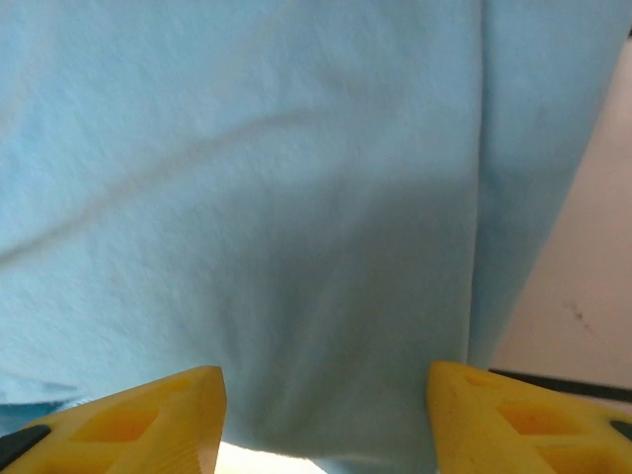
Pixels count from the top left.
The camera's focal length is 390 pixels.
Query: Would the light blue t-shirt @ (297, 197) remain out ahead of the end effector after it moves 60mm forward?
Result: No
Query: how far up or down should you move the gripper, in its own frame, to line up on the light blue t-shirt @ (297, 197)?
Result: Up: 36mm
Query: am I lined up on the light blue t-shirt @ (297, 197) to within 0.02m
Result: No
